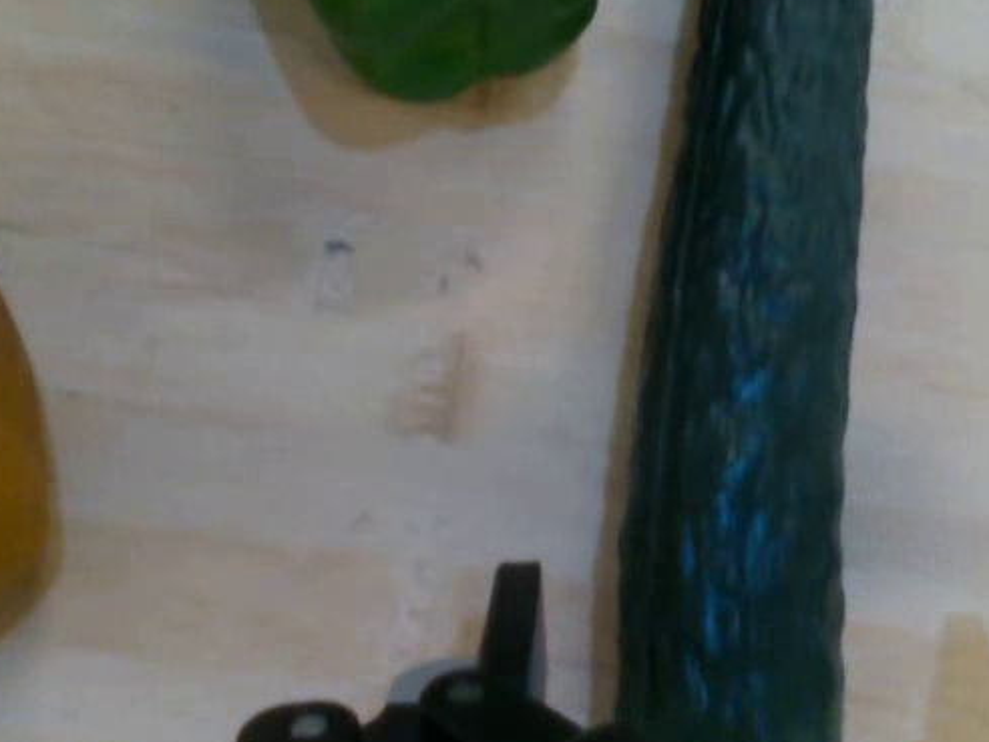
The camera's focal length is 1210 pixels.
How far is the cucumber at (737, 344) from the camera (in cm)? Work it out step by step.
Physical size: about 3.7 cm
Edges: (646, 340), (849, 350)
Size in pixels = sqrt((849 - 646)^2 + (350 - 340)^2) = 203 px
Depth = focal length * physical size / size in pixels = 1210 * 3.7 / 203 = 22.1 cm
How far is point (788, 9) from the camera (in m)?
0.228
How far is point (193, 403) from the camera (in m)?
0.241
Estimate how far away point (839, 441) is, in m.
0.219
